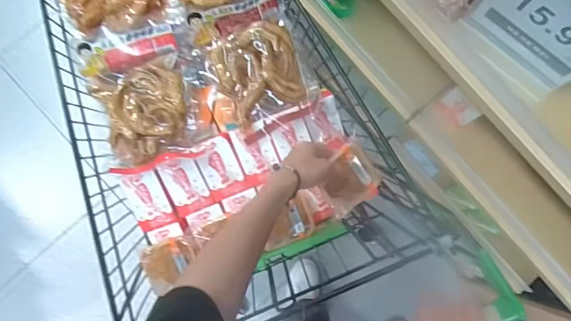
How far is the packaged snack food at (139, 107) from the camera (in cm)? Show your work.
Edge pixels: (123, 45), (152, 160)
True size ≈ 19.8 cm
Size in pixels = √((152 − 123)² + (160 − 45)²) = 119 px
Focal length ≈ 440 px
Distance from the camera = focal length × true size ÷ size in pixels = 440 × 19.8 ÷ 119 = 73.2 cm
